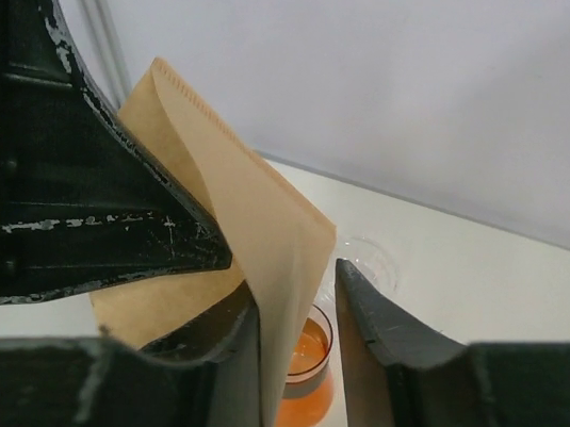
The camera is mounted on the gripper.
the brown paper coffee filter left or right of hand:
Left
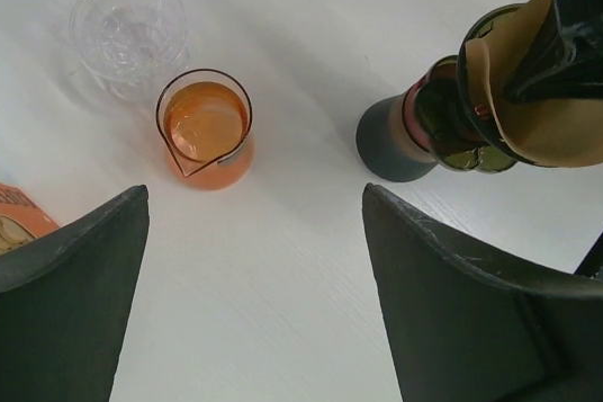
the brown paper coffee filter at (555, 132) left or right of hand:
Right
